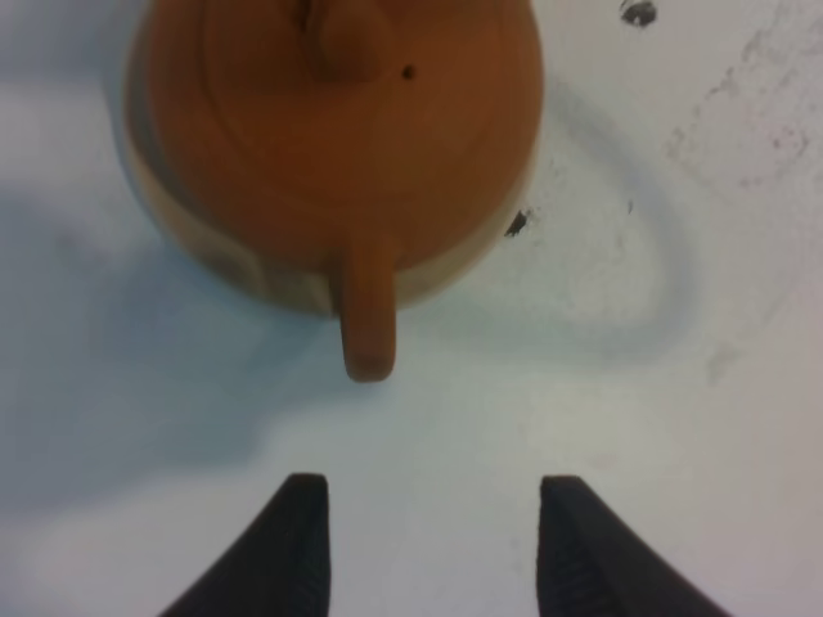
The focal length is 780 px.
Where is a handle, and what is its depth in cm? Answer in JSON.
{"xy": [367, 277], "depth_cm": 16.1}
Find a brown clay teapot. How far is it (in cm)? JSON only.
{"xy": [347, 138], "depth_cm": 15.3}
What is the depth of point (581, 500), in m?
0.109
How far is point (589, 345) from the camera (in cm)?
23.3
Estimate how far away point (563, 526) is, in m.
0.104
